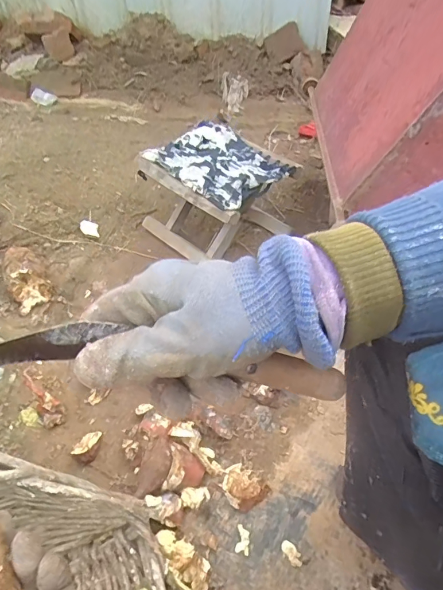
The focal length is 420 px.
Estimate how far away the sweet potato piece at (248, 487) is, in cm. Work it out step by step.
Edge pixels: (226, 468), (258, 503)
Real size ≈ 6.9 cm
Apparent size = √((258 − 226)² + (503 − 468)²) = 47 px
Depth = focal length × real size / apparent size = 420 × 6.9 / 47 = 61.7 cm
